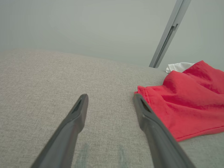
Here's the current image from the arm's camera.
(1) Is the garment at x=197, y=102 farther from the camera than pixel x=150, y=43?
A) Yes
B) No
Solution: B
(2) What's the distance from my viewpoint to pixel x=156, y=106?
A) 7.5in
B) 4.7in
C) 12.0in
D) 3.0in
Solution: A
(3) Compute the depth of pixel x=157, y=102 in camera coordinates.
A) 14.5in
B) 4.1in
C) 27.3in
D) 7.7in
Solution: D
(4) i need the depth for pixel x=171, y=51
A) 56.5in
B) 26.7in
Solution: B
